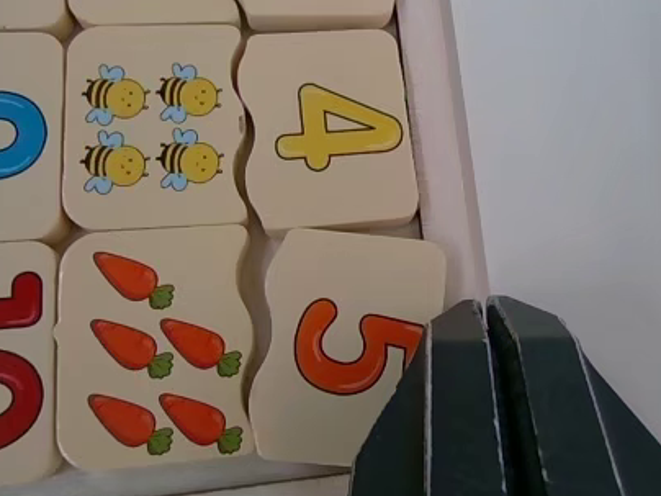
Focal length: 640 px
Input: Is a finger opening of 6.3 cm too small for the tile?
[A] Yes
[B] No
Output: B
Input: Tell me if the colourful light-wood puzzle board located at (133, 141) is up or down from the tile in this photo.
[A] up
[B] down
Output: A
